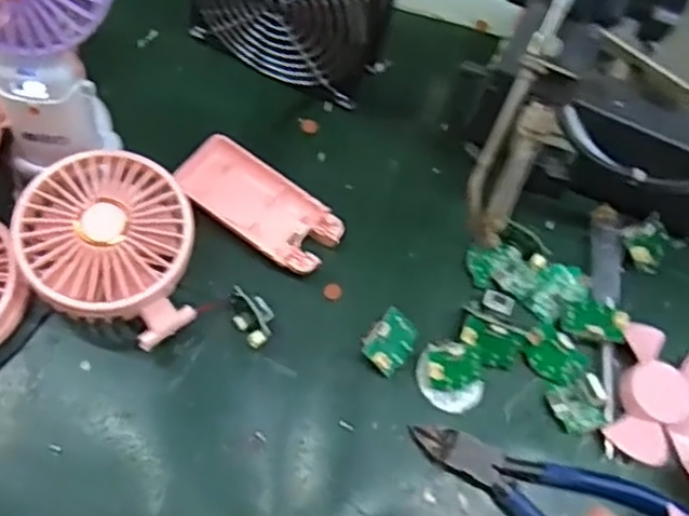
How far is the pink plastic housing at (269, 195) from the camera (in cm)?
41.8
